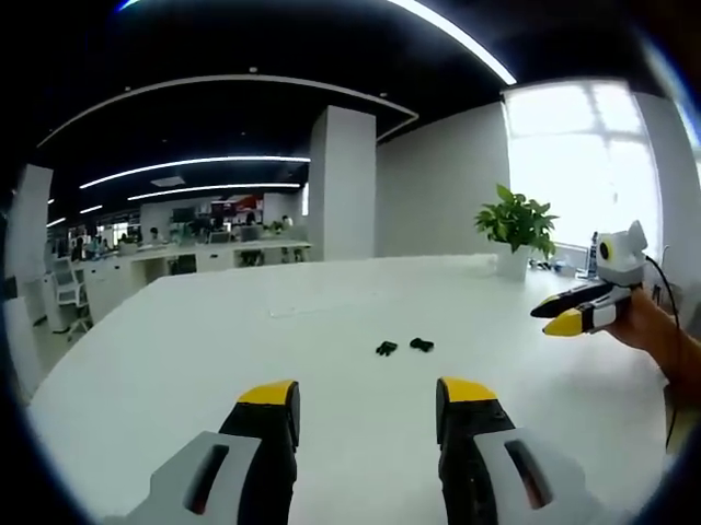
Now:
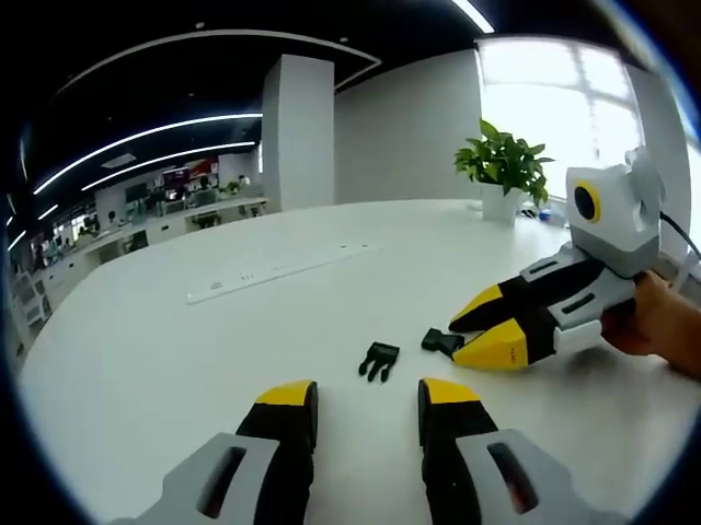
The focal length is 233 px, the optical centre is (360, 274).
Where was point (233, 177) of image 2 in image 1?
[277, 216]
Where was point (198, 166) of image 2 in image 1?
[244, 200]
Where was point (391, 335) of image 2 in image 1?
[395, 343]
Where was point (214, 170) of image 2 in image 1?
[259, 206]
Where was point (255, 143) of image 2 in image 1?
[300, 186]
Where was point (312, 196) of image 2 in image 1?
[353, 244]
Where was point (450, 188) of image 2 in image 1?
[475, 242]
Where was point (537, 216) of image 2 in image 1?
[552, 267]
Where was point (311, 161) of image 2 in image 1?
[353, 211]
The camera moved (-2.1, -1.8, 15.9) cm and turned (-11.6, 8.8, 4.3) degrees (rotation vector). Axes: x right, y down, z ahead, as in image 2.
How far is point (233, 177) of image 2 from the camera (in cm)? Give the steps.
Match in image 1: (277, 216)
Lens distortion: too large to triangulate
Depth by eye ≈ 463.1 cm
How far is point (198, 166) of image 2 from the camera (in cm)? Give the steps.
Match in image 1: (244, 200)
Lens distortion: too large to triangulate
Depth by eye ≈ 406.1 cm
